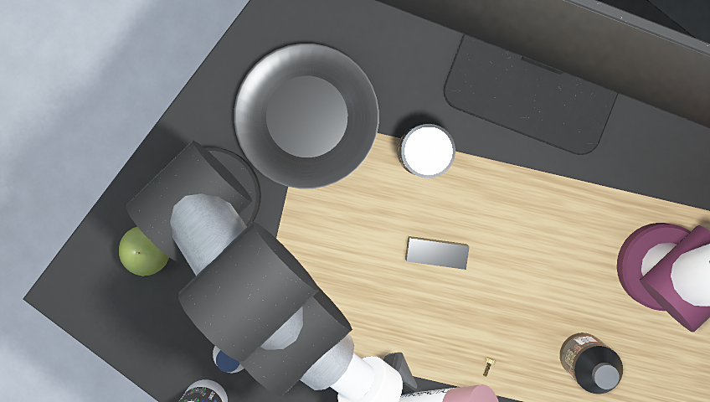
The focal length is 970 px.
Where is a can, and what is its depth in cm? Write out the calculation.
Pixel: (426, 151)
Endpoints: (397, 151), (455, 151)
Apparent span = 455 - 397 = 58 px
Physical span ≈ 7.0 cm
Depth = focal length * physical span / apparent span = 970 * 7.0 / 58 = 117.1 cm
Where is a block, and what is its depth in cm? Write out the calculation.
Pixel: (437, 252)
Endpoints: (407, 248), (467, 256)
Apparent span = sqrt((467 - 407)^2 + (256 - 248)^2) = 61 px
Physical span ≈ 8.0 cm
Depth = focal length * physical span / apparent span = 970 * 8.0 / 61 = 127.2 cm
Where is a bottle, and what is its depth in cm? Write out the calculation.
Pixel: (591, 363)
Endpoints: (574, 379), (607, 346)
Apparent span = sqrt((607 - 574)^2 + (379 - 346)^2) = 47 px
Physical span ≈ 5.9 cm
Depth = focal length * physical span / apparent span = 970 * 5.9 / 47 = 121.8 cm
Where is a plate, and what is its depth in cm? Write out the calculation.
Pixel: (306, 115)
Endpoints: (301, 188), (310, 43)
Apparent span = sqrt((310 - 301)^2 + (188 - 43)^2) = 145 px
Physical span ≈ 19.0 cm
Depth = focal length * physical span / apparent span = 970 * 19.0 / 145 = 127.1 cm
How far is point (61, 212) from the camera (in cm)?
197.9
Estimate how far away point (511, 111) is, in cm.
128.5
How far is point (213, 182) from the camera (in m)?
1.061
